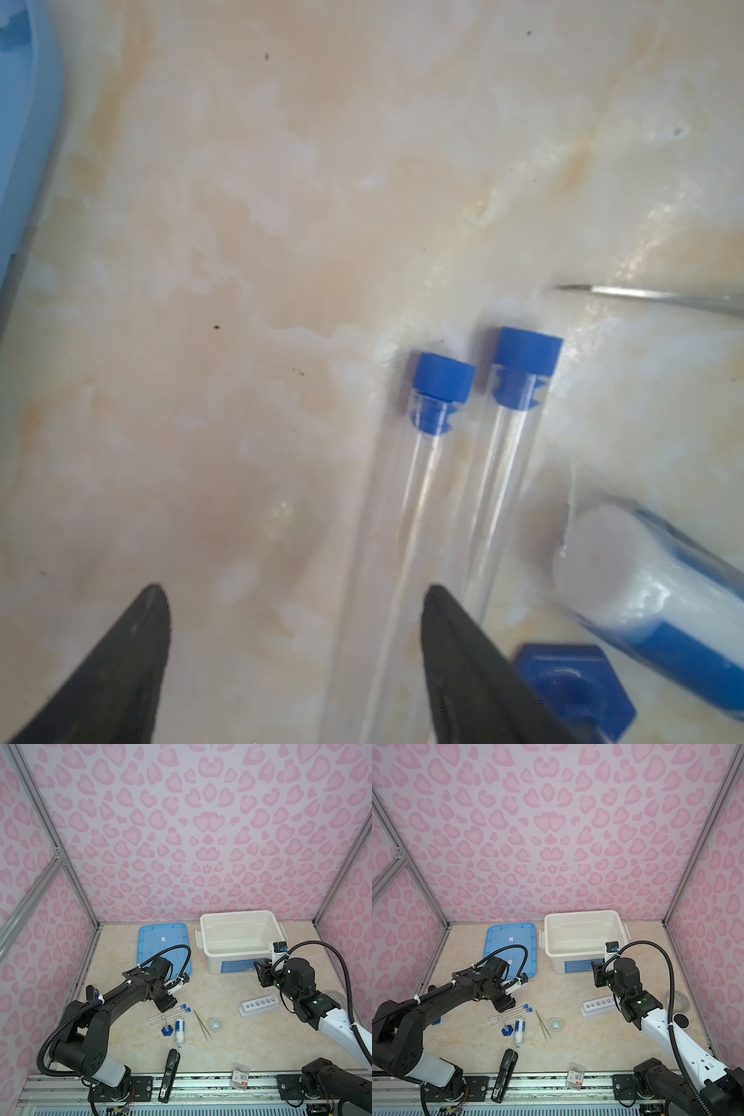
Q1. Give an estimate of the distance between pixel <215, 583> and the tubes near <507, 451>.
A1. 0.10 m

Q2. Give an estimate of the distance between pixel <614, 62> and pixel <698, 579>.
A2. 0.13 m

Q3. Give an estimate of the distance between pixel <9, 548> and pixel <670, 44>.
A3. 0.25 m

